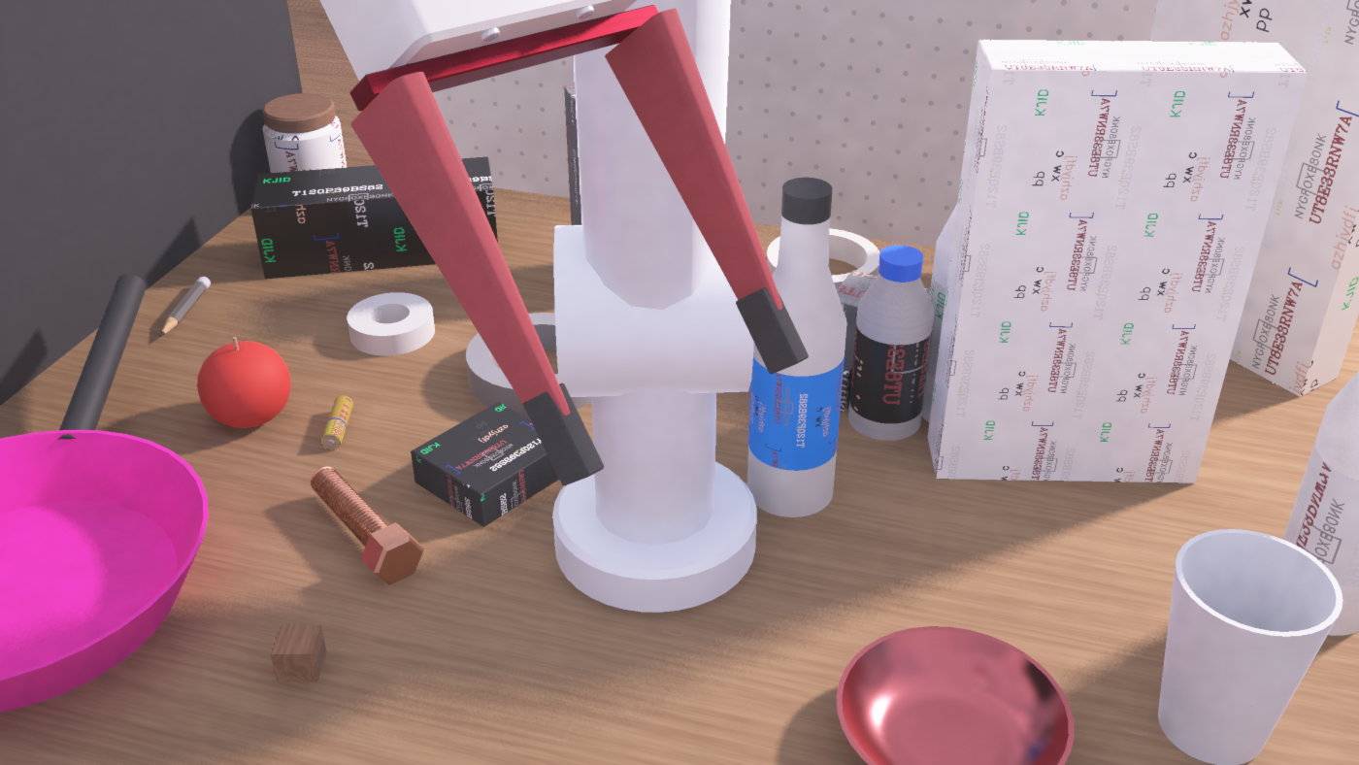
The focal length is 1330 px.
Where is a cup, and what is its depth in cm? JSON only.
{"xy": [1232, 660], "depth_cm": 67.7}
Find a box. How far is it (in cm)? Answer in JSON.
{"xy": [343, 220], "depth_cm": 115.9}
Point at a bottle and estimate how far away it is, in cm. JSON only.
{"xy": [809, 386], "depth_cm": 84.5}
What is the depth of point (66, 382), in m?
1.042
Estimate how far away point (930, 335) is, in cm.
94.4
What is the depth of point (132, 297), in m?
1.017
